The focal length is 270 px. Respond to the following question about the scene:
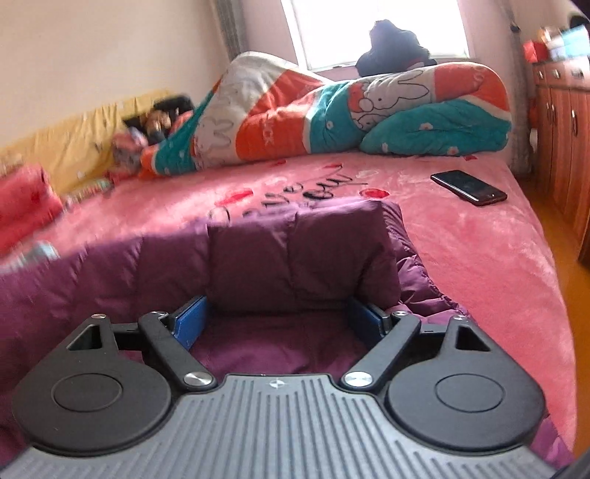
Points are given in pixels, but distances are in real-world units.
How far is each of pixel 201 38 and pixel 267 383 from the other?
91.74 inches

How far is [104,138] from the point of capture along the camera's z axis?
121.7 centimetres

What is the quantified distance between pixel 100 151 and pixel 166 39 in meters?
0.956

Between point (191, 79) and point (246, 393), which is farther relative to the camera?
point (191, 79)

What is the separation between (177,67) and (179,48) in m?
0.164

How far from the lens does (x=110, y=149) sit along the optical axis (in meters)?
1.253

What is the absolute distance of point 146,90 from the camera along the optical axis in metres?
1.369

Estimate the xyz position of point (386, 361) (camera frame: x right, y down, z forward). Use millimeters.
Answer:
(25, 31, 67)

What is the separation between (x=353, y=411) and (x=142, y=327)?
0.235 feet

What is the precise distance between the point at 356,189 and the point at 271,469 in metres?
0.368

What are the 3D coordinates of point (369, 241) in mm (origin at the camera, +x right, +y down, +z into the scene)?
(34, -3, 124)

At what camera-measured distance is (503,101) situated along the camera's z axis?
0.380 metres

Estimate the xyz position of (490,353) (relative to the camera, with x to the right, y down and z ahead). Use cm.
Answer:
(5.7, 3.1, 6.1)

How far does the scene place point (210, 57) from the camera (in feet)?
5.460

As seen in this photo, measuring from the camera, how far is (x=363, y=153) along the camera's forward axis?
56.3cm

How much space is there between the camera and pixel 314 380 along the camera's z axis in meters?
0.061

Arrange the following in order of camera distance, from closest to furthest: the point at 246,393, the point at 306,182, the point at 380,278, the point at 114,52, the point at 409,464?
the point at 409,464 < the point at 246,393 < the point at 380,278 < the point at 306,182 < the point at 114,52

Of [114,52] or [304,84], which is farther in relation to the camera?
[114,52]

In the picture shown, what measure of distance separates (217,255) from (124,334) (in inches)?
2.58

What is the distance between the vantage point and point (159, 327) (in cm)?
8.3

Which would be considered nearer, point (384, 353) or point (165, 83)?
point (384, 353)

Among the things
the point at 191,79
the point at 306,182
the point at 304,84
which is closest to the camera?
the point at 306,182

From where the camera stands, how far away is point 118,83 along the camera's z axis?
3.978 ft
